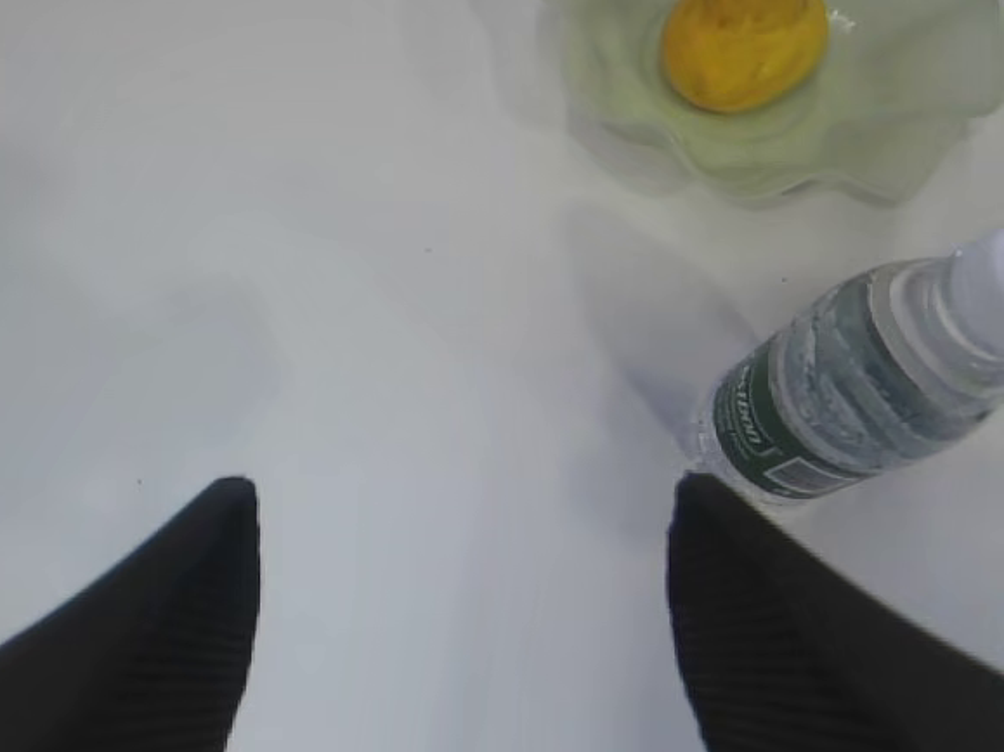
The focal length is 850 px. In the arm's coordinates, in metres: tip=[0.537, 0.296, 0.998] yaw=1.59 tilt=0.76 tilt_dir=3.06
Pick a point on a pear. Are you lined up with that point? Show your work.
Pear: at (744, 25)
Going straight down, the gripper lands at: (404, 615)
Error right in the image ≈ 0.140 m
Error up in the image ≈ 0.241 m
Image right, in the arm's axes = (cos(yaw), sin(yaw)) = (cos(1.59), sin(1.59)) = (-0.019, 1.000)
Image up, in the arm's axes = (-sin(yaw), cos(yaw)) = (-1.000, -0.019)
Move = error right × image right + error up × image up = 0.140 × (-0.019, 1.000) + 0.241 × (-1.000, -0.019) = (-0.244, 0.135) m
Goal = tip + move = (0.537, 0.296) + (-0.244, 0.135) = (0.293, 0.431) m
Length of the move = √((-0.244)² + 0.135²) = 0.279 m
Lined up (within 0.02 m)? 0.279 ≥ 0.02, so no
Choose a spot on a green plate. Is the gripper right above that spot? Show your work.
Green plate: at (900, 115)
Going straight down, the gripper lands at: (404, 615)
Error right in the image ≈ 0.232 m
Error up in the image ≈ 0.230 m
Image right, in the arm's axes = (cos(yaw), sin(yaw)) = (cos(1.59), sin(1.59)) = (-0.019, 1.000)
Image up, in the arm's axes = (-sin(yaw), cos(yaw)) = (-1.000, -0.019)
Move = error right × image right + error up × image up = 0.232 × (-0.019, 1.000) + 0.230 × (-1.000, -0.019) = (-0.234, 0.228) m
Goal = tip + move = (0.537, 0.296) + (-0.234, 0.228) = (0.303, 0.524) m
Length of the move = √((-0.234)² + 0.228²) = 0.327 m
Lined up (within 0.02 m)? 0.327 ≥ 0.02, so no
